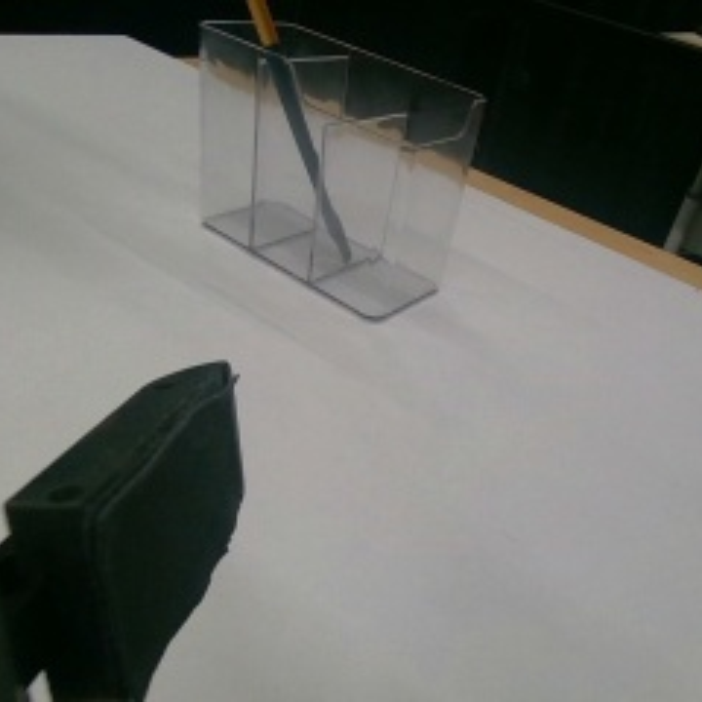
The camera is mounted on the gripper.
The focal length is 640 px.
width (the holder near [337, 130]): 5 in.
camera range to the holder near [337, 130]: 10 in.
